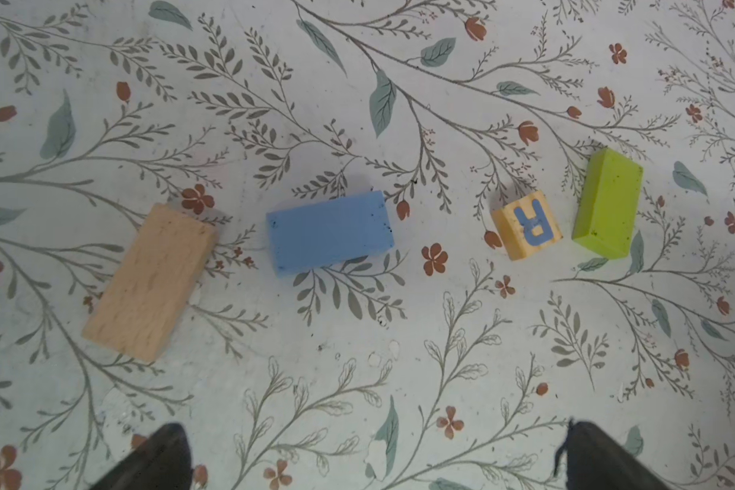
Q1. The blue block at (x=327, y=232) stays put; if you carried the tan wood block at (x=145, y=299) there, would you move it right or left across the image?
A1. Right

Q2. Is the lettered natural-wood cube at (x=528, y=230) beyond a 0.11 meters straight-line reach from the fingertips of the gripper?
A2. Yep

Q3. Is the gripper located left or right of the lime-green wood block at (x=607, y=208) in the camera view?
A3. Left

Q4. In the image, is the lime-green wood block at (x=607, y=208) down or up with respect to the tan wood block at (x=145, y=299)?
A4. Up

